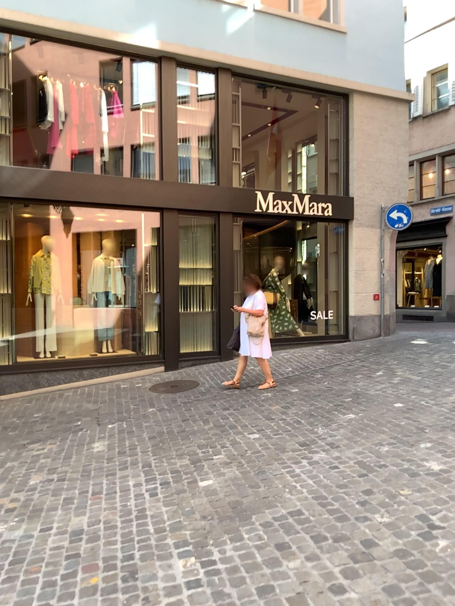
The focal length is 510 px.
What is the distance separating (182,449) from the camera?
14.9ft

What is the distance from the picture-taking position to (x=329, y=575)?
2.39m

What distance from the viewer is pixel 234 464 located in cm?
403

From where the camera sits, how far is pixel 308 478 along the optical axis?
357 centimetres

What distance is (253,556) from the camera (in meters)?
2.62

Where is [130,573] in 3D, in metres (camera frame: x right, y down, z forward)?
(-0.50, 1.39, 2.58)

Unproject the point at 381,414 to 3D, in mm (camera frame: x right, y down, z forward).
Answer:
(1485, 1097, 4898)

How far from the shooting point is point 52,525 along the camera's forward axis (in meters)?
3.24

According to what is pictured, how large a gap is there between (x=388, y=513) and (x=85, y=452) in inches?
115

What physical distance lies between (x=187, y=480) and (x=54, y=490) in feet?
3.36

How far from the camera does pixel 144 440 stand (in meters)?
4.95

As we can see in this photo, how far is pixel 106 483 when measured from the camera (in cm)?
391

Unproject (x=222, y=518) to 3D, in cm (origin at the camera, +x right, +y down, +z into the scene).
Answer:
(-3, 134, 310)

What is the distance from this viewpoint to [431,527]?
106 inches
